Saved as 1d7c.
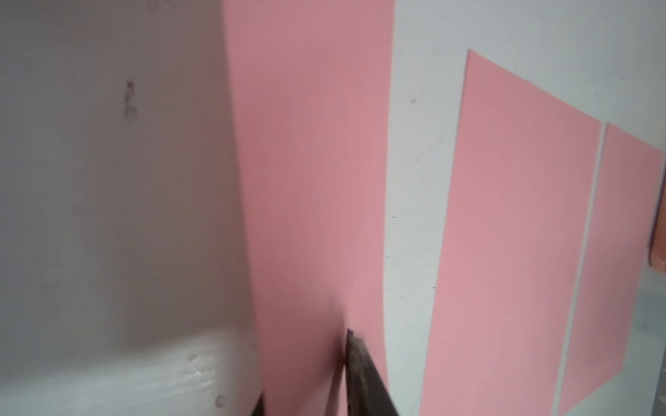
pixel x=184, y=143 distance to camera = 8.6 cm
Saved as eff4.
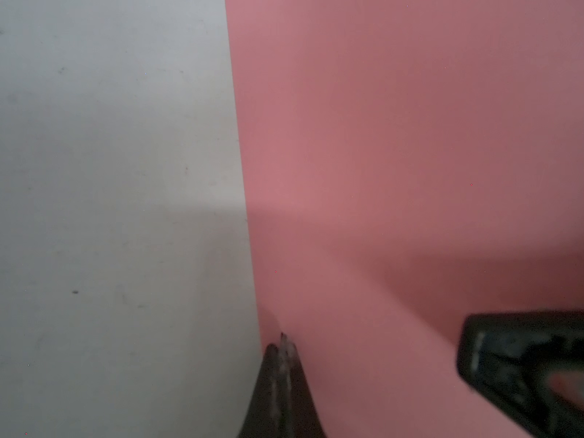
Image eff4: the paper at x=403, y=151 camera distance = 9.8 cm
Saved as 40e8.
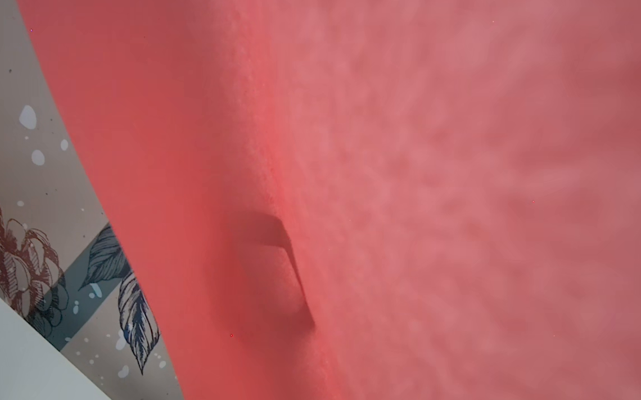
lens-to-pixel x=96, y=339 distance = 61.0 cm
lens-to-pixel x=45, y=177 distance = 56.6 cm
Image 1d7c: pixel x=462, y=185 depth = 16.2 cm
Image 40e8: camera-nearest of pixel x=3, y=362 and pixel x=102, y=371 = Pixel x=3, y=362
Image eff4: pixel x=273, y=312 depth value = 9.4 cm
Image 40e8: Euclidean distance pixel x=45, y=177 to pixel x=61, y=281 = 17.5 cm
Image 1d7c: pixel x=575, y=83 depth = 21.8 cm
